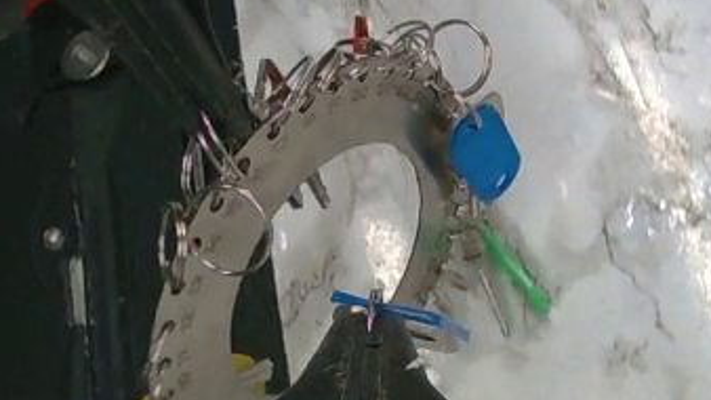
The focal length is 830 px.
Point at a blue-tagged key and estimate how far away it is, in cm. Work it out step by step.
Position in the image: (486, 156)
Endpoints: (458, 174), (510, 135)
Size in pixels = sqrt((510 - 458)**2 + (174 - 135)**2) = 65 px
Physical size ~ 2.0 cm
Depth = focal length * physical size / size in pixels = 830 * 2.0 / 65 = 25.5 cm
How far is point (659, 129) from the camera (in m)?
0.345
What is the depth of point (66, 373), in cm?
39.5
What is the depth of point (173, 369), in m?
0.194
